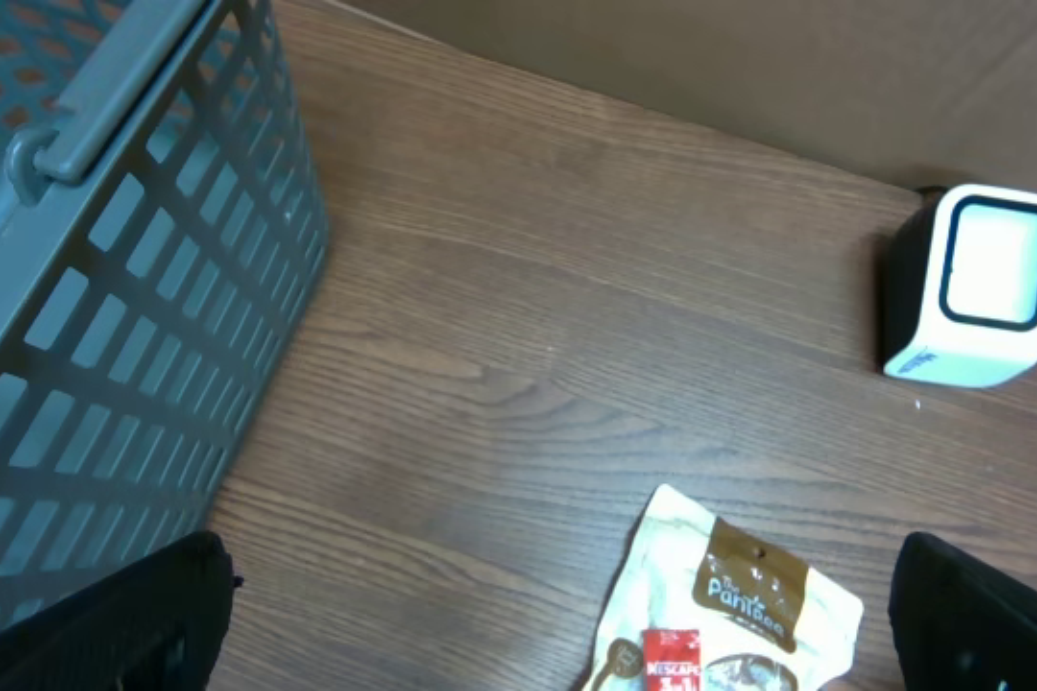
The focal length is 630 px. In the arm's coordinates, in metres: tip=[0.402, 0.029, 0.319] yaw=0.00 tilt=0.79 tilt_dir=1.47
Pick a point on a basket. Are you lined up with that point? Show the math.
Basket: pixel (131, 210)
Going straight down, the gripper lands at: (500, 561)
Gap right in the image: about -0.135 m
Gap up in the image: about 0.114 m
Image right, in the arm's axes = (cos(yaw), sin(yaw)) = (cos(0.00), sin(0.00)) = (1.000, 0.000)
Image up, in the arm's axes = (-sin(yaw), cos(yaw)) = (0.000, 1.000)
Move = gap right * image right + gap up * image up = -0.135 * (1.000, 0.000) + 0.114 * (0.000, 1.000) = (-0.135, 0.114) m
New position = tip + move = (0.402, 0.029) + (-0.135, 0.114) = (0.267, 0.143) m
Distance to move = sqrt((-0.135)^2 + 0.114^2) = 0.177 m
Lined up (within 0.02 m)? 0.177 >= 0.02, so no
